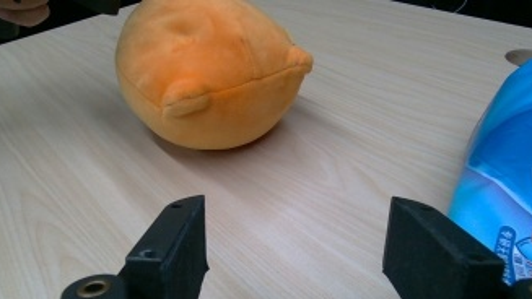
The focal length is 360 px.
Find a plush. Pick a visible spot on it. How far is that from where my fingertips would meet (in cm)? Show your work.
Where the fingertips would meet: at (289, 215), depth ≈ 11.2 cm
Plush: at (212, 67), depth ≈ 22.0 cm
Ahead = object depth - fingertip depth = 22.0 - 11.2 = 10.8 cm
Right of the fingertips ≈ -3.9 cm
Down from the fingertips ≈ -8.6 cm
Distance = sqrt(ahead^2 + right^2 + down^2) = sqrt(10.8^2 + (-3.9)^2 + (-8.6)^2) = 14.3 cm
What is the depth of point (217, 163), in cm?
27.2
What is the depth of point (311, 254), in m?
0.205
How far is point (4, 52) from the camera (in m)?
0.474
